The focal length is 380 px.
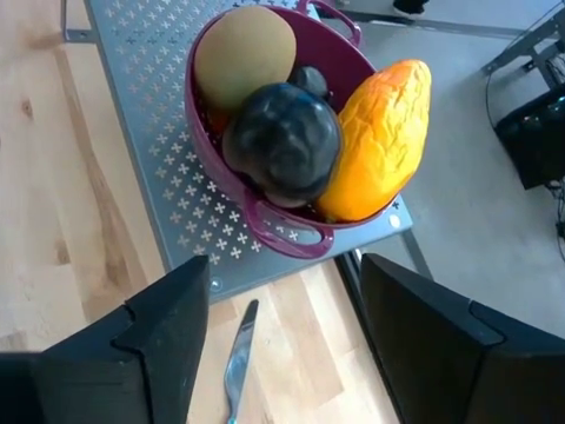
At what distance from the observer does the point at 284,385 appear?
377 mm

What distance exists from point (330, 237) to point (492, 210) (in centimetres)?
225.8

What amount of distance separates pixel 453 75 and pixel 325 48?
2511mm

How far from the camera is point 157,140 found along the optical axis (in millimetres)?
251

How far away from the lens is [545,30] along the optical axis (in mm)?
2386

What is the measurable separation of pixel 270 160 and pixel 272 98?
0.027m

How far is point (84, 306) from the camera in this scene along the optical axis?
12.36 inches

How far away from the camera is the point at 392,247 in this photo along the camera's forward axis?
171.0 centimetres

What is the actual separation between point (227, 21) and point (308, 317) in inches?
12.08

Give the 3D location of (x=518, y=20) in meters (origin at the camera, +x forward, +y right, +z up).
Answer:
(3.182, 1.898, 1.544)

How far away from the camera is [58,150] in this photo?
346 millimetres

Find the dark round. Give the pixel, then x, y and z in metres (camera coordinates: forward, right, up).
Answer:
(283, 140), at (0.163, 0.000, 0.030)

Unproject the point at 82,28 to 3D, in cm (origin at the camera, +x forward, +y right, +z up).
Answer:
(39.9, -21.7, 19.9)

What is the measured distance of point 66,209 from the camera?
0.333m

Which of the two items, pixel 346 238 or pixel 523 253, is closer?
pixel 346 238

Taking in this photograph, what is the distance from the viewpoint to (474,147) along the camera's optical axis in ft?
7.491

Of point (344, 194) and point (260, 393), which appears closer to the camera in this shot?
point (344, 194)

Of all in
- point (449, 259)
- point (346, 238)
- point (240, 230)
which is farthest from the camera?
point (449, 259)
